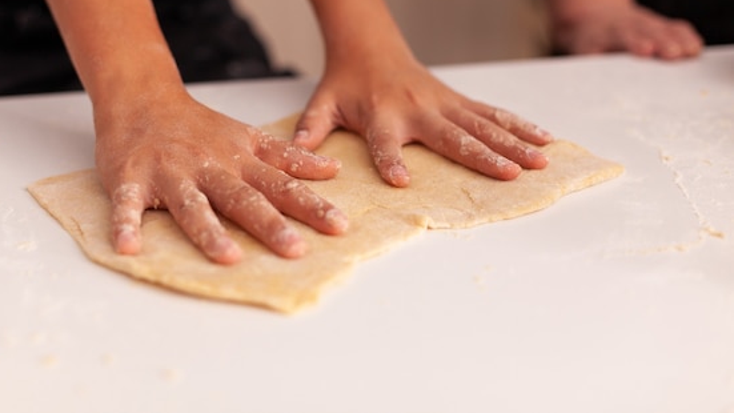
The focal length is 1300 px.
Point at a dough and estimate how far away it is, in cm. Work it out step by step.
Location: (324, 253)
Opposite edges: (84, 249), (620, 169)
Span in the image = √((620 − 84)² + (249 − 169)²) = 542 px
Real span ≈ 35.0 cm
Distance from the camera = focal length × real span ÷ span in the image = 1300 × 35.0 ÷ 542 = 83.9 cm
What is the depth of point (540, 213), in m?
0.854
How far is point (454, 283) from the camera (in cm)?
77.9
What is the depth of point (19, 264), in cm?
79.0
